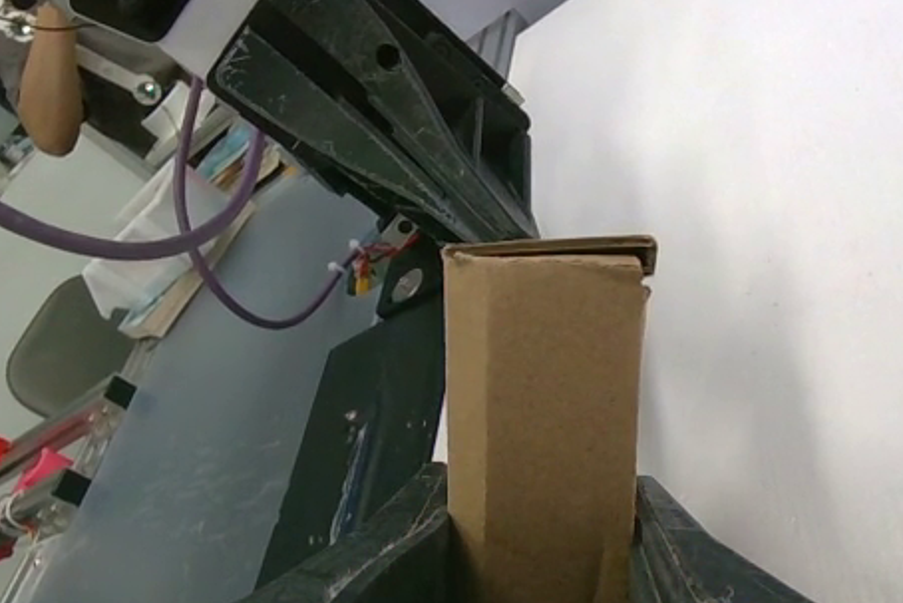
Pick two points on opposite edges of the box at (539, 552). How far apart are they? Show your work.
True size ≈ 2.6 cm
Edges: (454, 552), (629, 552)
Apparent size = 629 - 454 = 175 px
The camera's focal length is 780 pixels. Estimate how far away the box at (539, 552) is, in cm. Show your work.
Distance from the camera = focal length * true size / apparent size = 780 * 2.6 / 175 = 11.6 cm
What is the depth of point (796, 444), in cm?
29.9
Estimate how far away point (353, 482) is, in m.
0.472
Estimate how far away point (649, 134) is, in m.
0.493
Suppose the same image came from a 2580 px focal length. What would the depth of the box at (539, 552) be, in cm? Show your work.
Distance from the camera = focal length * true size / apparent size = 2580 * 2.6 / 175 = 38.3 cm
